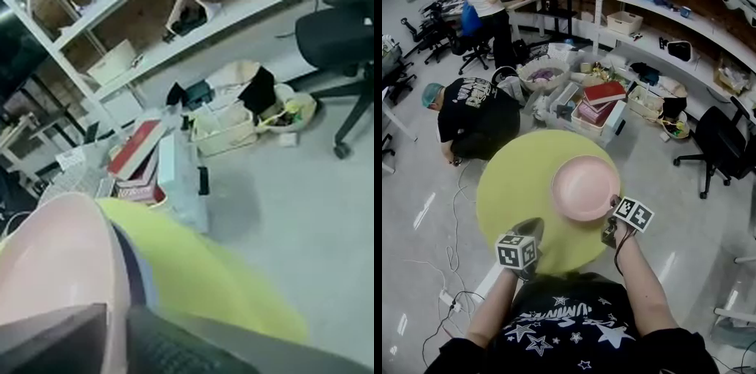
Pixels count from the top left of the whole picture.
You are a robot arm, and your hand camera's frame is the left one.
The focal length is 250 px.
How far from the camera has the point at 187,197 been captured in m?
0.846

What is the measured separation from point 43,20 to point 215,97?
63.34 inches

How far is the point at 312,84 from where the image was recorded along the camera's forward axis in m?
1.405

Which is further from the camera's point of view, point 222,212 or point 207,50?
point 207,50

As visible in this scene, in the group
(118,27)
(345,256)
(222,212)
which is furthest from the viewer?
(118,27)

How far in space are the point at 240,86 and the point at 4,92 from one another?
1924mm

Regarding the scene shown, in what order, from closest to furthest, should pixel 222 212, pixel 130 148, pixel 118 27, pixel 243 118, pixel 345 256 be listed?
pixel 345 256 < pixel 130 148 < pixel 222 212 < pixel 243 118 < pixel 118 27

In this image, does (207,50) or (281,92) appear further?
(207,50)

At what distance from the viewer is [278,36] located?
1.721m

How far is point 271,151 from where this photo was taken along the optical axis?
4.147ft

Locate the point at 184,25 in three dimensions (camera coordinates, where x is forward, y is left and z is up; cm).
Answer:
(125.9, -2.4, 89.8)

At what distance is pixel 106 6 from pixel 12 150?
2.399 metres

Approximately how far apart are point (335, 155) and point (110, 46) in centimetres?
179.4

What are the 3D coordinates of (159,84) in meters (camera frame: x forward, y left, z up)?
(2.058, 0.208, 0.890)

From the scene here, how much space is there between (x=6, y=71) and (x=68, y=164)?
1.072 m

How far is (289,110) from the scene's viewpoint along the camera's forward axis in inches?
50.92

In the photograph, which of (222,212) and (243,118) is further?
(243,118)

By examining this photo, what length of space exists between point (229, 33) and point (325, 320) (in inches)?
73.41

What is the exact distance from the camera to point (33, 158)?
2.701 meters

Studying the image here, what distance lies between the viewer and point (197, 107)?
5.072 feet

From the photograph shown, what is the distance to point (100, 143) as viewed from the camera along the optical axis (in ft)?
5.265

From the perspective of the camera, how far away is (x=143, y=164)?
94.7 centimetres

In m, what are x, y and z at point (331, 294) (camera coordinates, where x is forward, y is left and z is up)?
(0.738, -0.472, -0.330)
